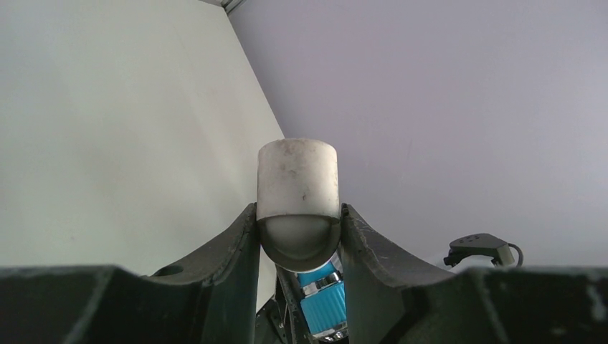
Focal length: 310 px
Given 44 cm, is the faucet at (321, 304) nearer the camera than that? True or false?

True

Do you think the surface at (392, 86) or the surface at (186, 182) is closer to the camera? Use a full sentence.

Comparing the surface at (392, 86) with the surface at (186, 182), the nearer to the camera is the surface at (186, 182).

Tell me which of the surface at (63, 41) and the surface at (487, 54) is more distant from the lens. Use a full sentence.

Of the surface at (63, 41) and the surface at (487, 54), the one farther from the camera is the surface at (487, 54).

I'd like to know the distance between the surface at (181, 205) and the faucet at (321, 304). Round it. Use a full sentence.

As the crow flies, the surface at (181, 205) to the faucet at (321, 304) is 38 cm.

Say whether the surface at (420, 26) sits closer to the lens than the surface at (181, 205) does. True or false?

False

From the camera, how far is the surface at (178, 201)? Round it. Use a full sentence.

Seen from the camera, the surface at (178, 201) lies at a depth of 53 cm.

